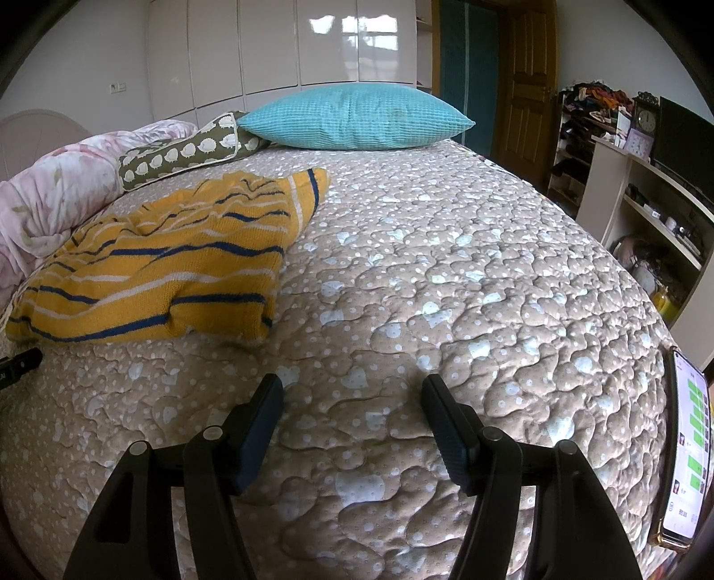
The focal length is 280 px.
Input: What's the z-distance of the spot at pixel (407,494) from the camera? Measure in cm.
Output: About 8.3 centimeters from the camera.
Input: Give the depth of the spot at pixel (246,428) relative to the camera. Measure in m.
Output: Estimated at 0.074 meters.
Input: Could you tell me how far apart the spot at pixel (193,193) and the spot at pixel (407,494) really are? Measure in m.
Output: It's about 0.395 meters.
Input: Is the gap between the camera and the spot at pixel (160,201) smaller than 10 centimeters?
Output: No.
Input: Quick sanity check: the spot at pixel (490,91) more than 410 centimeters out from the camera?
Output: No.
